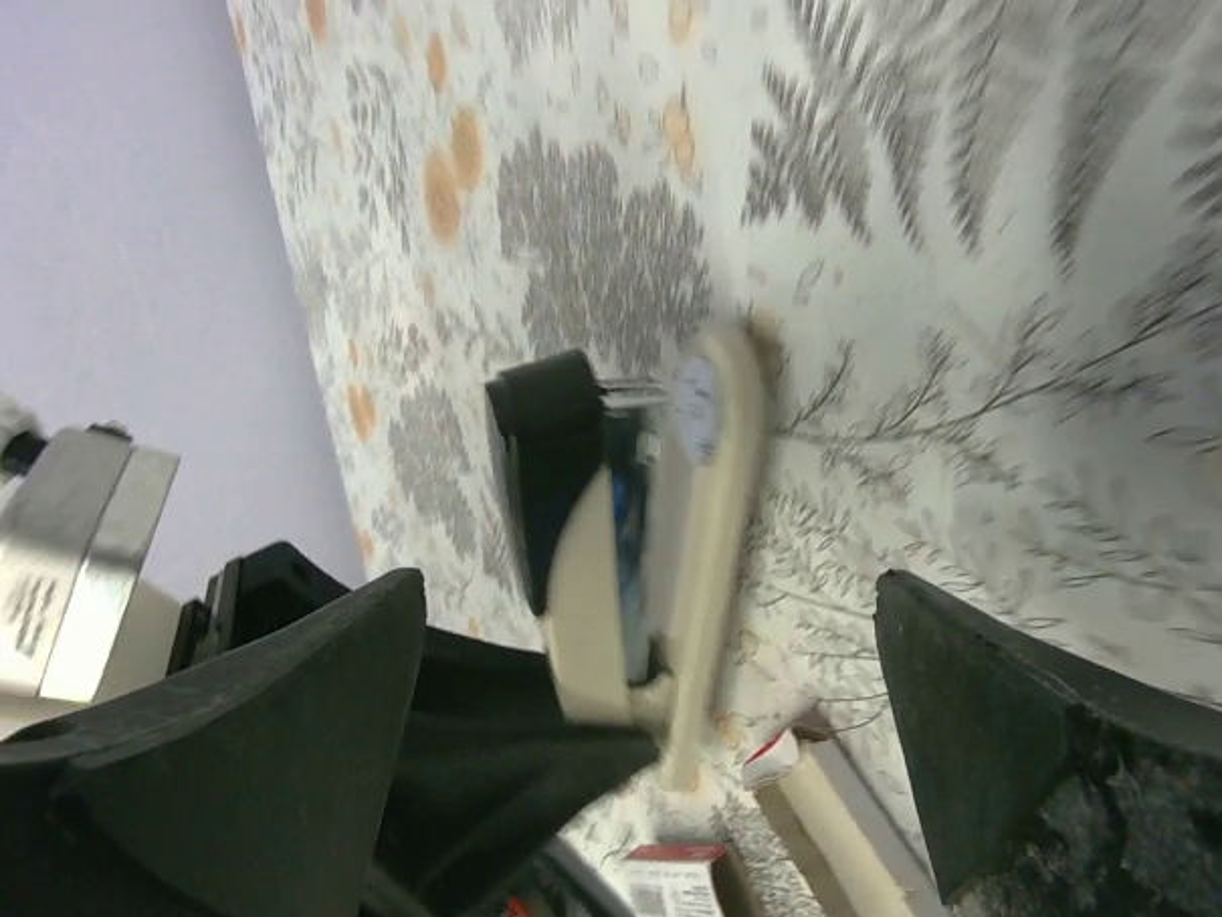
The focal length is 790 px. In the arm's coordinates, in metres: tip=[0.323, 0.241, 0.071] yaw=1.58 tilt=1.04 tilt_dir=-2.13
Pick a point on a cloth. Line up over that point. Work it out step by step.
Cloth: at (1002, 223)
Spot straight below the gripper: (884, 512)
Error right in the picture: about 0.020 m
Error up in the picture: about 0.065 m
Picture right, in the arm's axes = (cos(yaw), sin(yaw)) = (cos(1.58), sin(1.58)) = (-0.009, 1.000)
Picture up, in the arm's axes = (-sin(yaw), cos(yaw)) = (-1.000, -0.009)
Move = error right * picture right + error up * picture up = 0.020 * (-0.009, 1.000) + 0.065 * (-1.000, -0.009) = (-0.065, 0.019) m
Goal = tip + move = (0.323, 0.241) + (-0.065, 0.019) = (0.258, 0.260) m
Distance to move = sqrt((-0.065)^2 + 0.019^2) = 0.068 m
Lined up before moving (within 0.02 m)? 0.068 >= 0.02, so no
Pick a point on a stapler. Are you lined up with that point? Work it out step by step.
Stapler: at (627, 475)
Spot straight below the gripper: (884, 512)
Error right in the picture: about -0.065 m
Error up in the picture: about -0.004 m
Picture right, in the arm's axes = (cos(yaw), sin(yaw)) = (cos(1.58), sin(1.58)) = (-0.009, 1.000)
Picture up, in the arm's axes = (-sin(yaw), cos(yaw)) = (-1.000, -0.009)
Move = error right * picture right + error up * picture up = -0.065 * (-0.009, 1.000) + (-0.004) * (-1.000, -0.009) = (0.005, -0.065) m
Goal = tip + move = (0.323, 0.241) + (0.005, -0.065) = (0.328, 0.176) m
Distance to move = sqrt(0.005^2 + (-0.065)^2) = 0.065 m
Lined up (within 0.02 m)? 0.065 >= 0.02, so no
